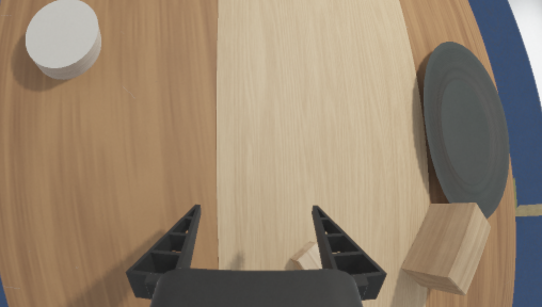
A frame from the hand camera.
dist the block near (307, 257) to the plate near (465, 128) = 0.280 meters
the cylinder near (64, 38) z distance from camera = 0.156 meters
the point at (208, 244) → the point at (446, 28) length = 0.421 meters
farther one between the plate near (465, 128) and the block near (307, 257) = The plate
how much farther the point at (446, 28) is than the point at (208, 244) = 0.163 meters
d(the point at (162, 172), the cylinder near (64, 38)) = 0.114 meters
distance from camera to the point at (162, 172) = 0.198 meters
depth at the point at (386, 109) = 0.288 meters
